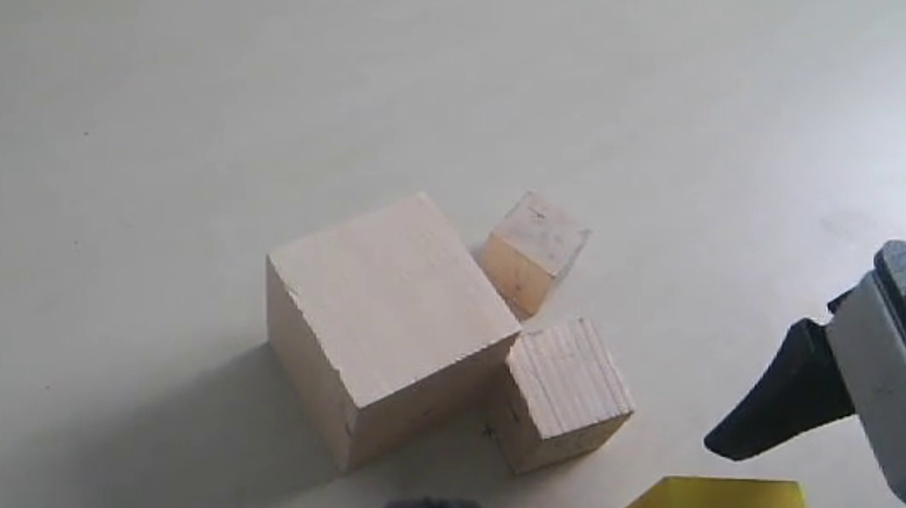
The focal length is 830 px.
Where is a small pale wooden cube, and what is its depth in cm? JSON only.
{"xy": [560, 401], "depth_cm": 36.9}
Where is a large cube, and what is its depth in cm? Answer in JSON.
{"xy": [390, 327], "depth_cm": 33.6}
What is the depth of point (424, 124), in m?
0.496
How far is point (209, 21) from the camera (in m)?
0.507
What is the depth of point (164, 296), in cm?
41.6
